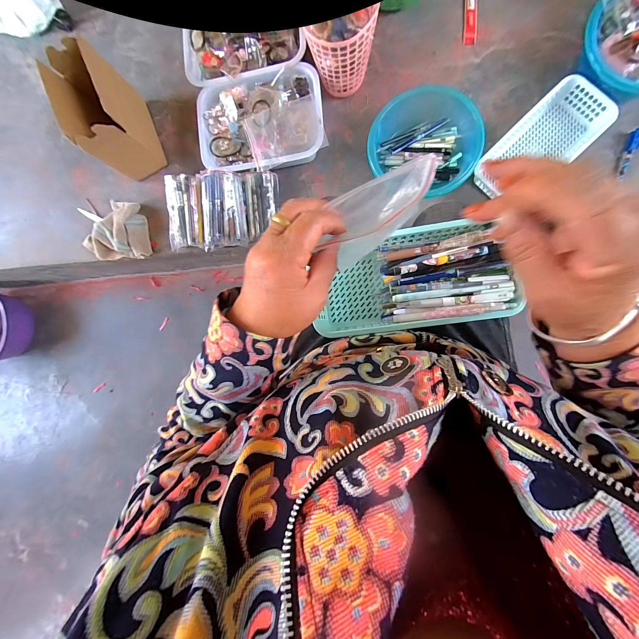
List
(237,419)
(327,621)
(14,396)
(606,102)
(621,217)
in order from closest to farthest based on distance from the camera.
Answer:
(327,621) < (621,217) < (237,419) < (606,102) < (14,396)

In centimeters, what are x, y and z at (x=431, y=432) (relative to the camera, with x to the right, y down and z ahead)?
(5.9, 5.9, 14.3)

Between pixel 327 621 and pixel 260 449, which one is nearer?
pixel 327 621

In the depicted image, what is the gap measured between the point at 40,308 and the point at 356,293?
47.82 inches

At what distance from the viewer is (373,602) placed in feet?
0.355

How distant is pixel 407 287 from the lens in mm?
353

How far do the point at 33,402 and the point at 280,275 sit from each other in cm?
137.3

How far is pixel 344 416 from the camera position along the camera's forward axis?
198 mm

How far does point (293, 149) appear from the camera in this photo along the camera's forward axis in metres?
0.610

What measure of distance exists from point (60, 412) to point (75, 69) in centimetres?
106.1

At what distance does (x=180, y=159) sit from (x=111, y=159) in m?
0.154

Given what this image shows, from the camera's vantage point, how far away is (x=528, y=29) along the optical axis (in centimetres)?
61.5

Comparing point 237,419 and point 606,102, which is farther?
point 606,102

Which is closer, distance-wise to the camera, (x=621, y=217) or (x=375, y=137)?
(x=621, y=217)

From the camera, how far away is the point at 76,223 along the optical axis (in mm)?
810

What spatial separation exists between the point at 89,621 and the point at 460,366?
0.245 meters

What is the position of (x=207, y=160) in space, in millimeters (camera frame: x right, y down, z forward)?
(-266, -378, 649)

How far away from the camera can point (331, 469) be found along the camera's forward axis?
13.5cm

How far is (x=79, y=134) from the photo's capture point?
1.845 feet

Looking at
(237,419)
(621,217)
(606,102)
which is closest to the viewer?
(621,217)

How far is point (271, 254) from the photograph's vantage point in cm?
18.7

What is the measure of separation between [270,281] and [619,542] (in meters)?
0.200

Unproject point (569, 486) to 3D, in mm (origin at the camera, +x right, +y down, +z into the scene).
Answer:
(102, 68, 112)
